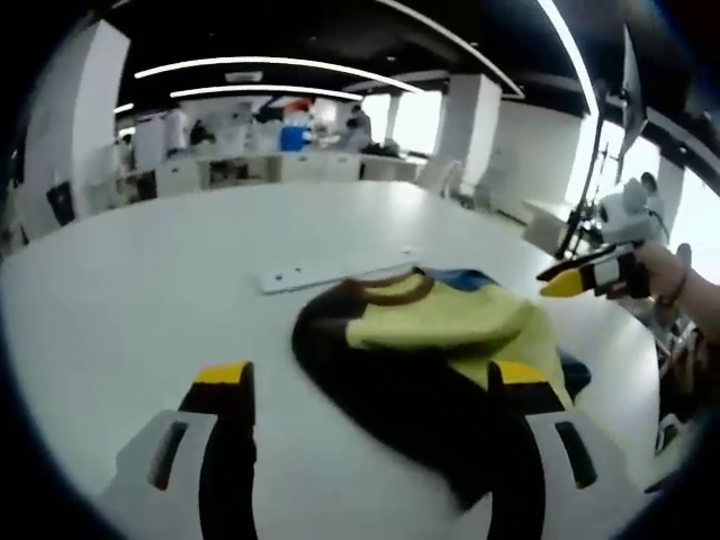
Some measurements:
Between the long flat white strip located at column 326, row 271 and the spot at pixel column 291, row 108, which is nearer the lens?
The long flat white strip located at column 326, row 271.
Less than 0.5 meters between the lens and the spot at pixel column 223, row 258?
Yes.
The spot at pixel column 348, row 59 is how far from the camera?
3.51 meters.
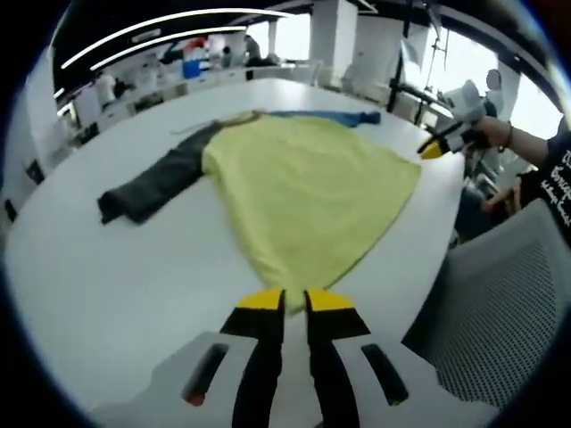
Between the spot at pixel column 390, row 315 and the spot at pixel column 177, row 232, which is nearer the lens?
The spot at pixel column 390, row 315.
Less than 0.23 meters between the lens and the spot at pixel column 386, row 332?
Yes.
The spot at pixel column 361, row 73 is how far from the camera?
3.69 meters.
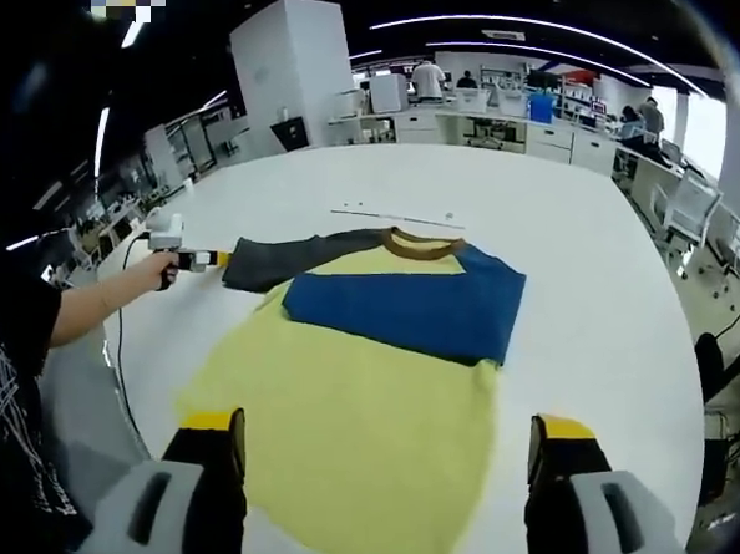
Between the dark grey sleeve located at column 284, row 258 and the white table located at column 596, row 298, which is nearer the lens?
The white table.
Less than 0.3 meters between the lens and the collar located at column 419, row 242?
No.
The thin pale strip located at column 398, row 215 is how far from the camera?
0.50 meters.
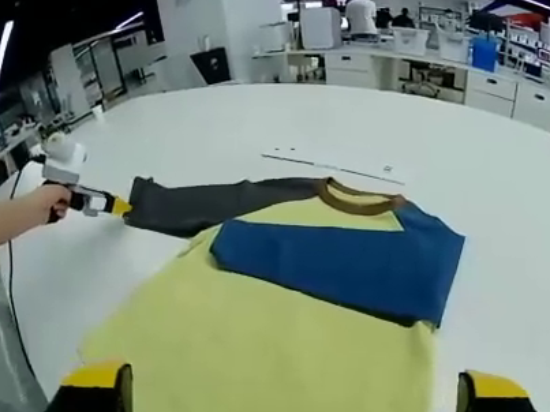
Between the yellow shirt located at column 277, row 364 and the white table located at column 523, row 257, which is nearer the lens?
The yellow shirt.
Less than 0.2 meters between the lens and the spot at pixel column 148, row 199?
No.
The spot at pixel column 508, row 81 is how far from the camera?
1.41 meters.
